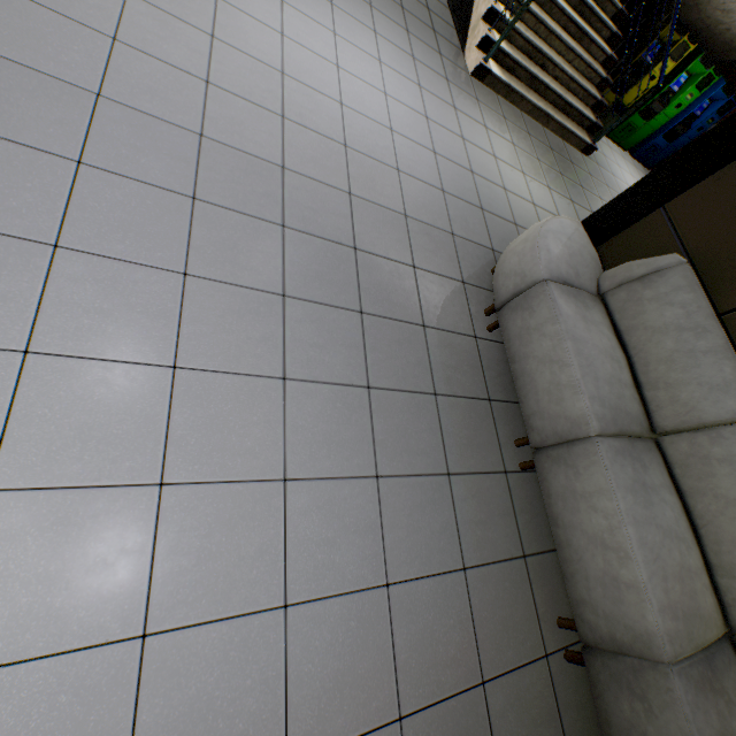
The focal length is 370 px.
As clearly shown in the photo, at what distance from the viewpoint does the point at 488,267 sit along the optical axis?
10.8 feet

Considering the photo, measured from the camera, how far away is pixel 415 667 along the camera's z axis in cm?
169

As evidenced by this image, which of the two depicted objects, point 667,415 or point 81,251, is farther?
point 667,415

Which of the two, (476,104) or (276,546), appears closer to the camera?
(276,546)

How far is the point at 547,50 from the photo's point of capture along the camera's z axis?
5.23 meters

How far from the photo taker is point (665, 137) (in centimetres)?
737

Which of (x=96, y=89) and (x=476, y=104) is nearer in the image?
(x=96, y=89)

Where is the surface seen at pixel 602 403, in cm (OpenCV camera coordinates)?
(140, 21, 220)

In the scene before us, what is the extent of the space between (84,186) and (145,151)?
16.2 inches

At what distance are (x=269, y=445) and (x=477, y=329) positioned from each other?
1863 millimetres

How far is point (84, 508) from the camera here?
1.31 m

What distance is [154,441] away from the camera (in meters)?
1.50

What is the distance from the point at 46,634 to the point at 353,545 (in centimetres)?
111

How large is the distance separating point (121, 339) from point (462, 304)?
2.26 metres

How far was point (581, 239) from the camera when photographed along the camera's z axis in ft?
9.55

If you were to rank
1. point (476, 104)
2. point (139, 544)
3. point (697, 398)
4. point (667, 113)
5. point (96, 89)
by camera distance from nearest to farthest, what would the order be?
point (139, 544)
point (96, 89)
point (697, 398)
point (476, 104)
point (667, 113)

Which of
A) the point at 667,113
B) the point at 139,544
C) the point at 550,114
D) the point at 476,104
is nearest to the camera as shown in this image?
the point at 139,544

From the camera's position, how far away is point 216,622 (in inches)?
54.4

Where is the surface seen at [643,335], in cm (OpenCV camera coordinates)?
(185, -22, 248)

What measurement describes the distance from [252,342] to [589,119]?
6.79m

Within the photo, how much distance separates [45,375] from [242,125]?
1932mm

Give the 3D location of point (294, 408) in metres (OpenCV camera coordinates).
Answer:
(-0.37, 0.21, 1.85)

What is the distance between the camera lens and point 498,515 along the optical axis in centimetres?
227
